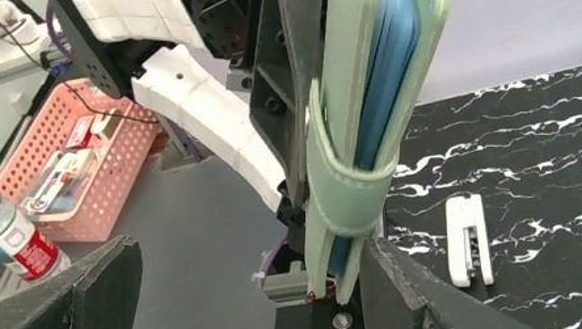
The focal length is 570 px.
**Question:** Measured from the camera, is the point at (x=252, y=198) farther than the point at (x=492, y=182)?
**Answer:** Yes.

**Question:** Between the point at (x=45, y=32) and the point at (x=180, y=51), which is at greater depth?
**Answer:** point at (x=45, y=32)

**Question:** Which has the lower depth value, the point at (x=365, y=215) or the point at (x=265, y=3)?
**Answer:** point at (x=365, y=215)

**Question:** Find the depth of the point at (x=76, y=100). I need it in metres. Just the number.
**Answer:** 1.031

